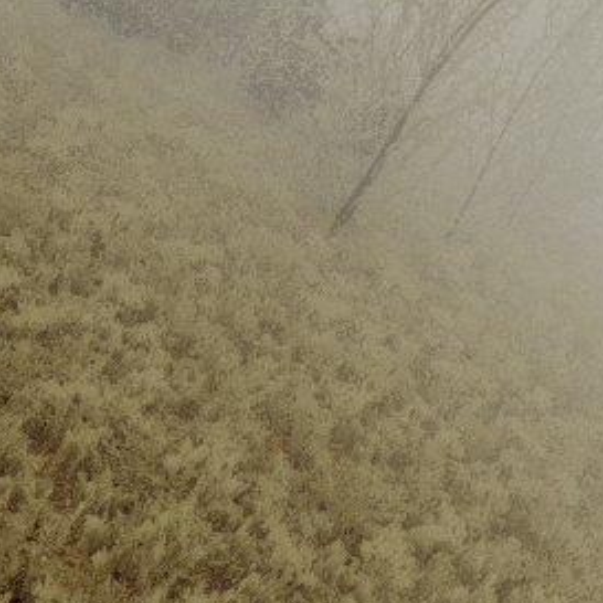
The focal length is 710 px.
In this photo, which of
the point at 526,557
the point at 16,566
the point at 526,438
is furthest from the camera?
the point at 526,438

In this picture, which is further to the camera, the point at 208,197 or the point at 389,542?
the point at 208,197

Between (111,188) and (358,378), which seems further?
(111,188)

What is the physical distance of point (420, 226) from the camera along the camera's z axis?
17.3m

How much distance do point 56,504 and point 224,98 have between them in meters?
15.0

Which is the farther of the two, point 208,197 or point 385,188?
point 385,188

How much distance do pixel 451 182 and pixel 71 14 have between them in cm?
1299

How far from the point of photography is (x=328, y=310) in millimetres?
10556

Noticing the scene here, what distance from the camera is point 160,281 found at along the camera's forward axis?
31.4 ft

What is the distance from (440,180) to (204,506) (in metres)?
19.0

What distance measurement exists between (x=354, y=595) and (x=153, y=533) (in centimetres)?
195

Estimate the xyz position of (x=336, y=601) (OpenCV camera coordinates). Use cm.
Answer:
(36, 235, 637)

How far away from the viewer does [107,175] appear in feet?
37.6

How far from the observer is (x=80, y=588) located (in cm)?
595

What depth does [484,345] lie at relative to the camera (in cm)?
1253

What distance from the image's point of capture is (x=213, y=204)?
12019 mm

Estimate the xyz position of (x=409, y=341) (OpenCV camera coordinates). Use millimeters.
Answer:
(1769, 582, 11469)

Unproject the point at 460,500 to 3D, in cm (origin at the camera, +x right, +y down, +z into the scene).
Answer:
(200, 235, 904)

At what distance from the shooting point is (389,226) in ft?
53.7

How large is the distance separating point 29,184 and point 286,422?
4.75 meters

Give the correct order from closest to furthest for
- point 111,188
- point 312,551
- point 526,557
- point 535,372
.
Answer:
point 312,551, point 526,557, point 111,188, point 535,372

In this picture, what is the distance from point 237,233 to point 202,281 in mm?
1736

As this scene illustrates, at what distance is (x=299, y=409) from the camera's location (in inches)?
323
